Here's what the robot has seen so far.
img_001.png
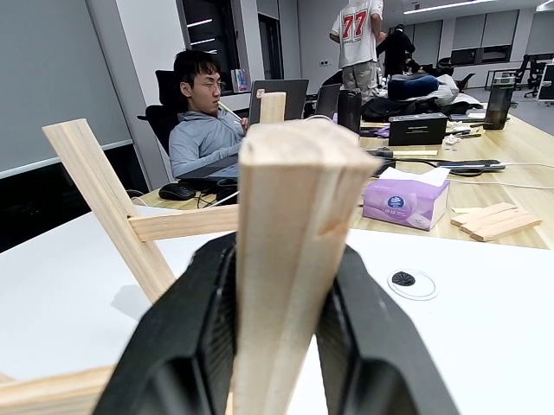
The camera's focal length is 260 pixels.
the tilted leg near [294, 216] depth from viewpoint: 2.3 inches
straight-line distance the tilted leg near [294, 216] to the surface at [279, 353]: 1.8 inches
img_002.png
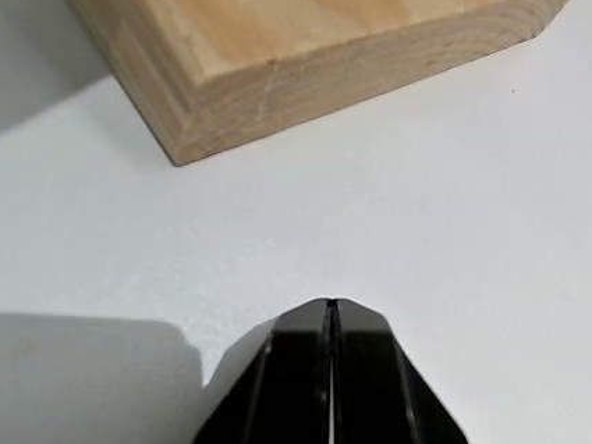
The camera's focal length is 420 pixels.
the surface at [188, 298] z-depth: 3.6 inches
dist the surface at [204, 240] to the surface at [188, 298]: 0.6 inches
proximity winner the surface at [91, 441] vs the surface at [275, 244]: the surface at [91, 441]
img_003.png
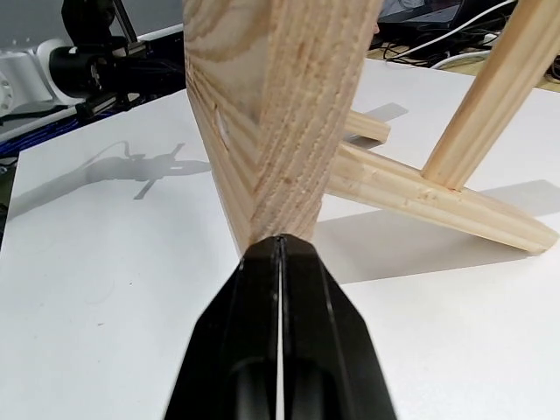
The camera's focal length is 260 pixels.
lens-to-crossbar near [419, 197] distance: 6.0 inches
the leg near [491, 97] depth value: 5.1 inches
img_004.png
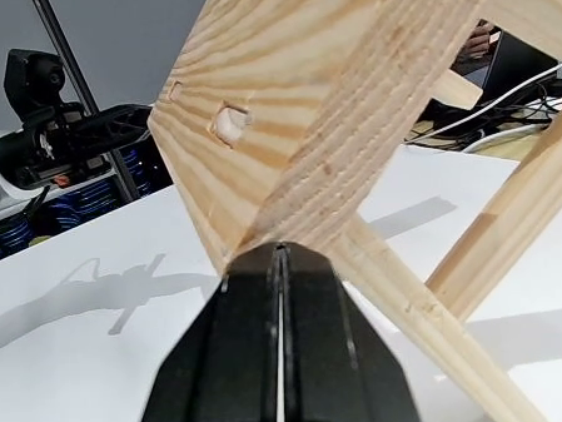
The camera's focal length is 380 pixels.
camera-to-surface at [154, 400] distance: 2.3 inches
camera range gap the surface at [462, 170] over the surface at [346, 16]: 16.0 inches
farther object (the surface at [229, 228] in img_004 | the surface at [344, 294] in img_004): the surface at [229, 228] in img_004
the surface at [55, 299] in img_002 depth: 3.4 inches
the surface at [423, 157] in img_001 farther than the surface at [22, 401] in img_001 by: 22.3 inches
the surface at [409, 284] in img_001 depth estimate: 11.5 inches
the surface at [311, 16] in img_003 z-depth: 2.9 inches
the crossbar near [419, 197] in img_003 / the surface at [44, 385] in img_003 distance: 11.7 inches
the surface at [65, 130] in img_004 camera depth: 11.9 inches
